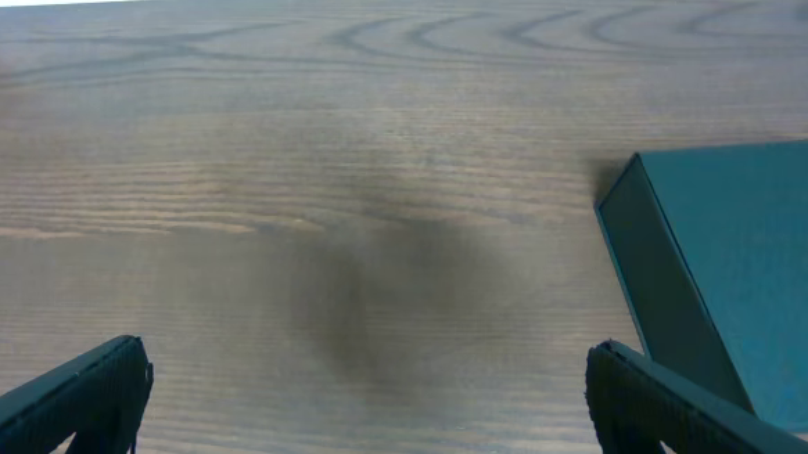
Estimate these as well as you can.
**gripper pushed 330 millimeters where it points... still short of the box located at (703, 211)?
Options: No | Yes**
No

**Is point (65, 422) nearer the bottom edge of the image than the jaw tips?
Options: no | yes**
yes

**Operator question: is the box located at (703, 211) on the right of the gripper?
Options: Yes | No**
Yes

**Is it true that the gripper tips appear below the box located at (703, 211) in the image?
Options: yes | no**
yes

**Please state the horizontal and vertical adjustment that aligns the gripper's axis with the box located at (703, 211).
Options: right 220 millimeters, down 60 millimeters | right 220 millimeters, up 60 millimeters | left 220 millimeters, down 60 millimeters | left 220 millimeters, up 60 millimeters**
right 220 millimeters, down 60 millimeters

